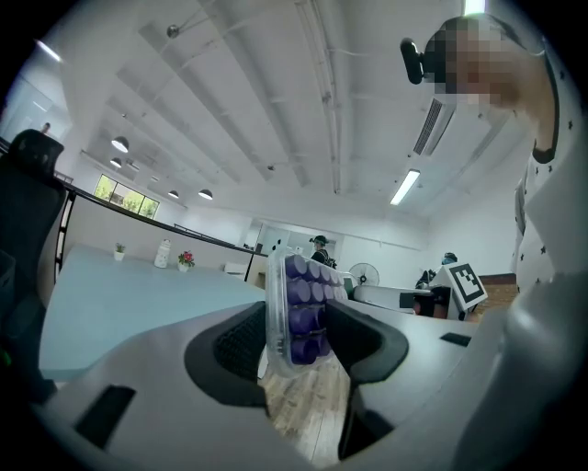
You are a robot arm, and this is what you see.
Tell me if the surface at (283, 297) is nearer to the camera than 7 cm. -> Nope.
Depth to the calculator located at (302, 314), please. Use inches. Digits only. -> 3.4
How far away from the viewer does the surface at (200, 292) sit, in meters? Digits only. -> 0.610
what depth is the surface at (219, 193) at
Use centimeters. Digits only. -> 552.0
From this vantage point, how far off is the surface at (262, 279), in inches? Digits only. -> 83.7
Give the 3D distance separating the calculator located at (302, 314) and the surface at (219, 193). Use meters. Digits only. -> 6.606
